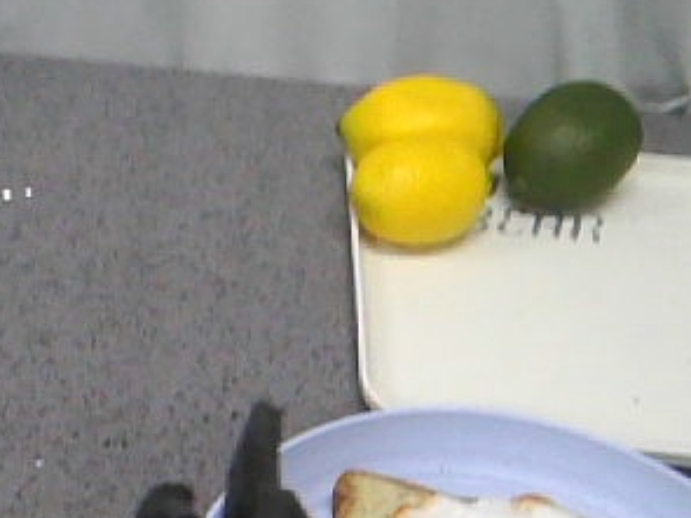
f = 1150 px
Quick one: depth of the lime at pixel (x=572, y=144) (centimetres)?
Around 61.0cm.

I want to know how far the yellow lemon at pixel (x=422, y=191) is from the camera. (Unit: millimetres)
Close to 573mm.

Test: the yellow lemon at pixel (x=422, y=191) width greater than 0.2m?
No

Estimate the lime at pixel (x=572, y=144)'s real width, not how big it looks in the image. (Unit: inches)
I'd say 2.8in.

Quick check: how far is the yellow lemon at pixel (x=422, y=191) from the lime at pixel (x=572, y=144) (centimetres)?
Around 9.7cm, point to point.

